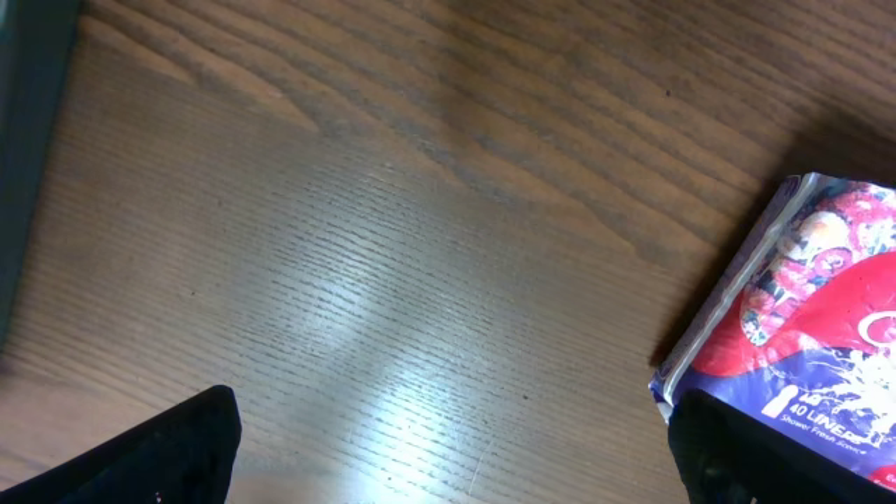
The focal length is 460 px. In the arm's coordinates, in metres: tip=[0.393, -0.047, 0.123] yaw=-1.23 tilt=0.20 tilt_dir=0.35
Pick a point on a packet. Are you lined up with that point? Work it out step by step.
Packet: pixel (826, 308)
Where the gripper would land: (450, 252)
Gap right in the picture ~ 0.143 m
Gap up in the picture ~ -0.005 m
Picture right, in the arm's axes = (cos(yaw), sin(yaw)) = (cos(-1.23), sin(-1.23)) = (0.334, -0.942)
Picture up, in the arm's axes = (-sin(yaw), cos(yaw)) = (0.942, 0.334)
Move = gap right * picture right + gap up * picture up = 0.143 * (0.334, -0.942) + (-0.005) * (0.942, 0.334) = (0.043, -0.136) m
New position = tip + move = (0.393, -0.047) + (0.043, -0.136) = (0.436, -0.183) m
Length of the move = sqrt(0.043**2 + (-0.136)**2) = 0.143 m
Lined up (within 0.02 m)? 0.143 >= 0.02, so no
